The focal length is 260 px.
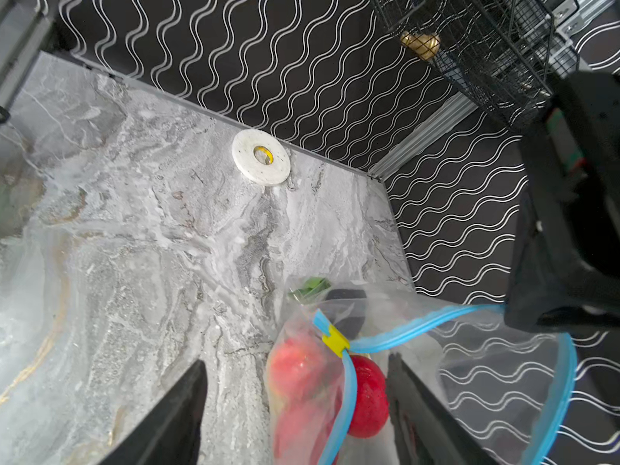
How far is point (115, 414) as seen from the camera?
247 mm

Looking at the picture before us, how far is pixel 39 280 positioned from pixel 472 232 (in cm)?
70.0

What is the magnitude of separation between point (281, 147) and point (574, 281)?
499mm

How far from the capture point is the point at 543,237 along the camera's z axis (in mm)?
90

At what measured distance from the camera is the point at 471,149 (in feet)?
1.96

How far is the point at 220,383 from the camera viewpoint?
30.9 centimetres

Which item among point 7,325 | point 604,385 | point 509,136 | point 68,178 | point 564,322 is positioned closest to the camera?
point 564,322

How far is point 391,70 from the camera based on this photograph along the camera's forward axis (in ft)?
1.70

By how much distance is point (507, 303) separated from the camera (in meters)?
0.13

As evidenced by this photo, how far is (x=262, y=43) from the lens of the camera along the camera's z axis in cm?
43.4

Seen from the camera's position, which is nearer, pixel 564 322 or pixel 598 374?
pixel 564 322

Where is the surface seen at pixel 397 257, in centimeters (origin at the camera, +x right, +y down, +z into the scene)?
(20.4, 5.4, 62.6)

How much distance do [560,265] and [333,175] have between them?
54.5 cm

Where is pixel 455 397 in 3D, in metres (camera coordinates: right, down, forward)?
(0.291, 0.312, 0.549)

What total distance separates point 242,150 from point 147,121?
152 millimetres

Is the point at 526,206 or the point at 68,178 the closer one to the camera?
the point at 526,206

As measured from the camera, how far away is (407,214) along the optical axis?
2.315 feet

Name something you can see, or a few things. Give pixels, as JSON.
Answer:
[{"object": "yellow slider", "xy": [335, 341]}]
